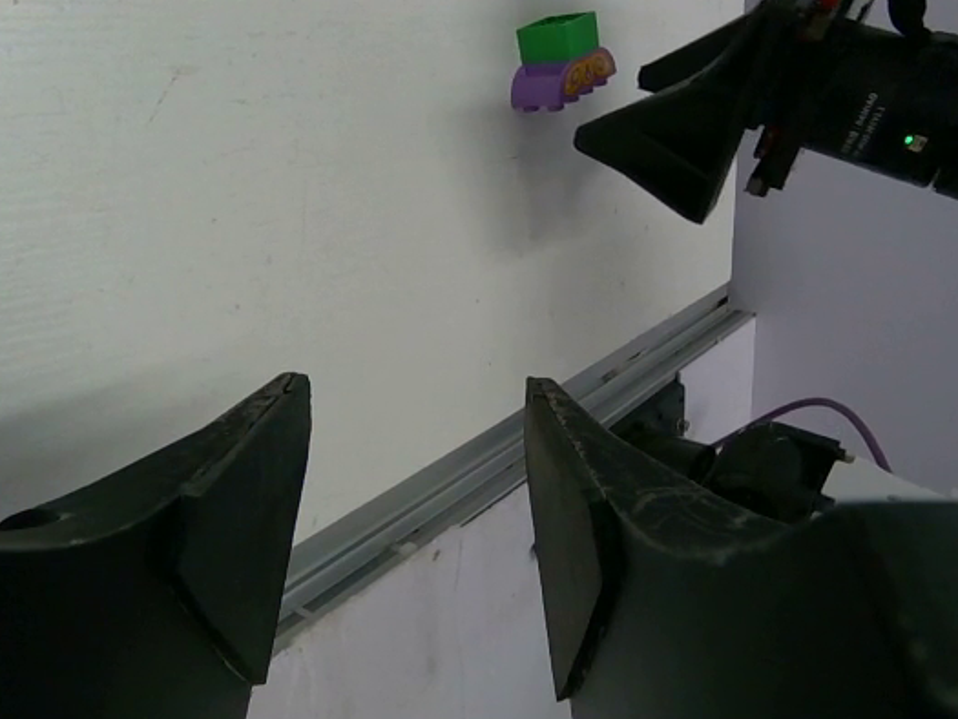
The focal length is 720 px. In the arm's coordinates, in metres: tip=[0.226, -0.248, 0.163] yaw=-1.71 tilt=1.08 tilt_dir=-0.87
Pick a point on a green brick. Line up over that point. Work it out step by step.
Green brick: pixel (557, 39)
Where the gripper would land: (88, 313)
Error right in the picture ≈ 0.239 m
Error up in the picture ≈ 0.119 m
Picture right, in the arm's axes = (cos(yaw), sin(yaw)) = (cos(-1.71), sin(-1.71)) = (-0.139, -0.990)
Picture up, in the arm's axes = (-sin(yaw), cos(yaw)) = (0.990, -0.139)
Move = error right · picture right + error up · picture up = 0.239 · (-0.139, -0.990) + 0.119 · (0.990, -0.139) = (0.085, -0.253) m
New position = tip + move = (0.226, -0.248) + (0.085, -0.253) = (0.311, -0.501) m
Distance to move = √(0.085² + (-0.253)²) = 0.267 m
Already lined up (within 0.02 m)? 0.267 ≥ 0.02, so no
